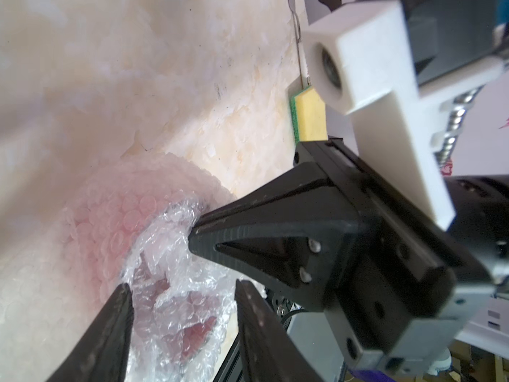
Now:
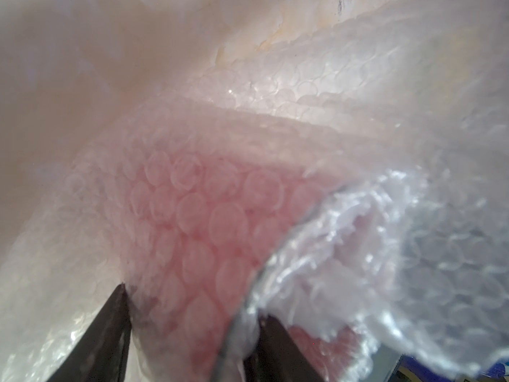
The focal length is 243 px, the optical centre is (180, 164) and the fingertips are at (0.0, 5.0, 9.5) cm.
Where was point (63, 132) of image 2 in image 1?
[32, 196]
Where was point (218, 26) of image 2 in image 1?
[134, 118]
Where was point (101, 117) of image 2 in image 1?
[57, 184]
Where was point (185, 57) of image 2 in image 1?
[112, 140]
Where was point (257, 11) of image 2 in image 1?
[160, 106]
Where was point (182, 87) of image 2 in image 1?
[113, 162]
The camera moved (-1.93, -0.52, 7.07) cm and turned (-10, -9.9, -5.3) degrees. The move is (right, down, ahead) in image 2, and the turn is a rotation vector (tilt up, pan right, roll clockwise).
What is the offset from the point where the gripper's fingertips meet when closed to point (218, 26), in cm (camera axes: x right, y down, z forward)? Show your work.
Match in image 1: (134, 118)
Lens distortion: small, but non-square pixels can throw off triangulation
Depth by eye: about 13.1 cm
Right of the camera: about 2.1 cm
Down from the camera: about -7.0 cm
From the fingertips = (right, down, depth) - fingertips = (2.1, -7.0, 13.1) - (0.0, 5.0, 9.5) = (2.1, -12.0, 3.6) cm
If I closed now, would that point be between the fingertips? no
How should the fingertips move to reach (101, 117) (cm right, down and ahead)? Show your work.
Match in image 1: (57, 184)
Lens distortion: small, but non-square pixels can throw off triangulation
Depth by eye: about 11.0 cm
Right of the camera = (x - centre x) * depth / focal length = (101 - 180) * 11.0 / 243 = -3.6 cm
Down from the camera = (y - centre y) * depth / focal length = (117 - 164) * 11.0 / 243 = -2.1 cm
From the fingertips = (right, down, depth) - fingertips = (-3.6, -2.1, 11.0) - (0.0, 5.0, 9.5) = (-3.6, -7.1, 1.5) cm
If I closed now, would that point be between the fingertips? no
